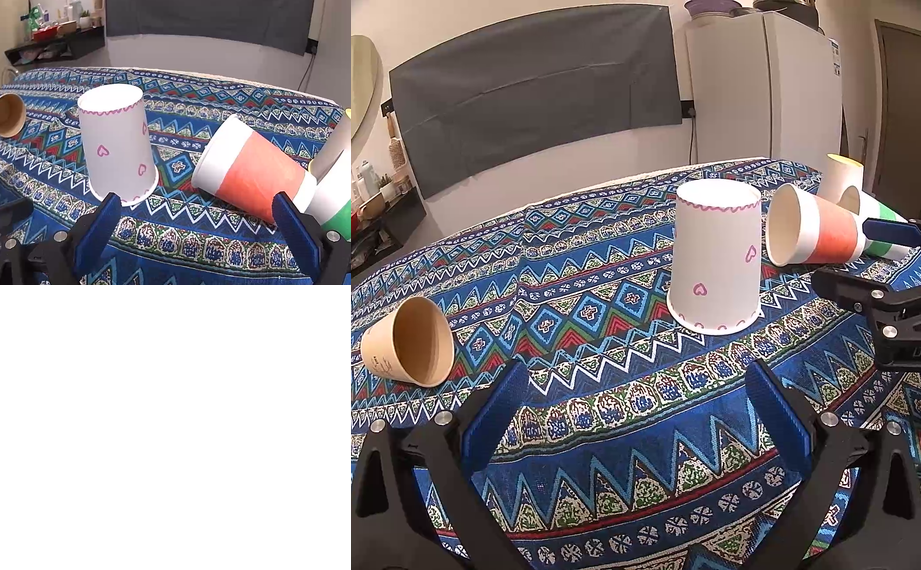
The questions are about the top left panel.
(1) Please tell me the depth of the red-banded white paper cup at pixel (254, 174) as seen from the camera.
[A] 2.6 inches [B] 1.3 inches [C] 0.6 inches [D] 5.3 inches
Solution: D
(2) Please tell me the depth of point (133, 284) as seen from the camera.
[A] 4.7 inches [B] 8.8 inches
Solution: A
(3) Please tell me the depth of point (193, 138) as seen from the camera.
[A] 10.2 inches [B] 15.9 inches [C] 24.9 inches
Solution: A
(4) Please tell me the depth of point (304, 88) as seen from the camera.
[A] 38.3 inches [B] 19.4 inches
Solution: A
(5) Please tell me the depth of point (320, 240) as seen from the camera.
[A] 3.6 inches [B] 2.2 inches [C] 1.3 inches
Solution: B
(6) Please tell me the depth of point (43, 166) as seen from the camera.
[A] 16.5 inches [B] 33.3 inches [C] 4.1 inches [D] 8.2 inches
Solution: D
